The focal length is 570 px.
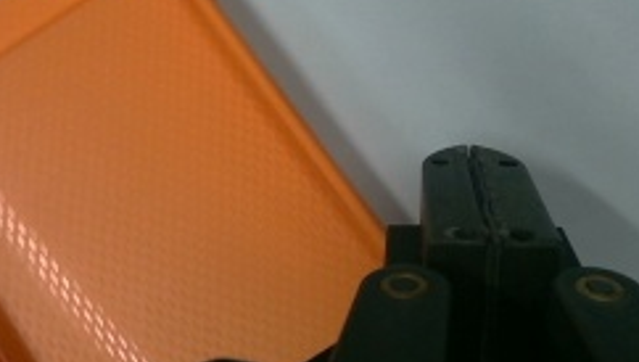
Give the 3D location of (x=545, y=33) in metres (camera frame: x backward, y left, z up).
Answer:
(-0.111, -0.046, 0.031)

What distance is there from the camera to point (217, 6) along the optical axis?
125 millimetres

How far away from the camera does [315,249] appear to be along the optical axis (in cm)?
10.9

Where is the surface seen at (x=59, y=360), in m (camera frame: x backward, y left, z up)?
(-0.116, 0.047, -0.033)

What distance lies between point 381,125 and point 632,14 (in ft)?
0.187

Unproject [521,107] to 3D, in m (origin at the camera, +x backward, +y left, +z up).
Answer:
(-0.110, -0.041, 0.015)

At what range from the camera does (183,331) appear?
0.112 m

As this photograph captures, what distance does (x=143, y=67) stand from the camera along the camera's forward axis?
0.129m

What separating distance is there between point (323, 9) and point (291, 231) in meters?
0.048

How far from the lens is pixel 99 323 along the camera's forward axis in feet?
0.378

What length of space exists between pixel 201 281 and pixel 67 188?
33 mm

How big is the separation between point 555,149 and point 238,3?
73 millimetres

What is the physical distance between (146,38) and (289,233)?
0.181 feet

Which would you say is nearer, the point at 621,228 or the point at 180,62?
the point at 621,228

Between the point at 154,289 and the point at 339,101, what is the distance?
0.050 meters

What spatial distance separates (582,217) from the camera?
105 mm

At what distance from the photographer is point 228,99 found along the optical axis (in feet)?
0.408

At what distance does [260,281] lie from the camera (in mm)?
110

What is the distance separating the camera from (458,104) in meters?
0.113
